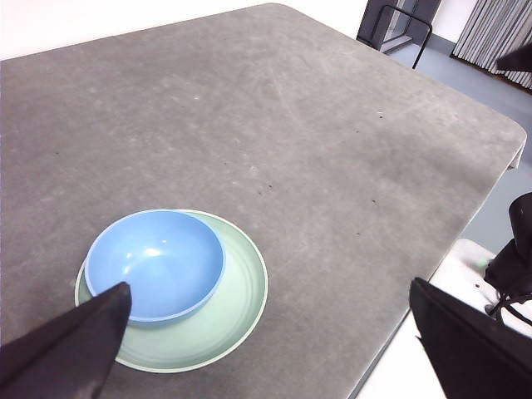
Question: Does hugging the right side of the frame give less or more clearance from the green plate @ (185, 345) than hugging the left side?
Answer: more

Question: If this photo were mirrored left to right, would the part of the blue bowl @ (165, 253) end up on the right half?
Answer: yes

